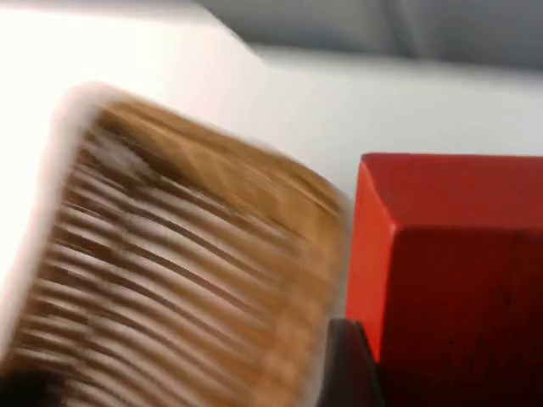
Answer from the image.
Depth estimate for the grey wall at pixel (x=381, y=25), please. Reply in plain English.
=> I'd say 0.414m.
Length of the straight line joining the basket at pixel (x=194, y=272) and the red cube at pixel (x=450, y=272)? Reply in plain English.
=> Estimated: 0.339m.
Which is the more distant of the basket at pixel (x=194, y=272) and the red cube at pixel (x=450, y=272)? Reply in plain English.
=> The basket is the more distant one.
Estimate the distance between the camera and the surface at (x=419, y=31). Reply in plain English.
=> Maybe 0.409m.
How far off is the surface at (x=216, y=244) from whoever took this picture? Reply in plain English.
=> Its depth is about 0.422m.
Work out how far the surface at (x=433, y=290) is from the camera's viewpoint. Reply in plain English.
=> 0.100m.
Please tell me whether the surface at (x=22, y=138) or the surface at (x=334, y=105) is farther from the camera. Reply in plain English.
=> I'd go with the surface at (x=22, y=138).
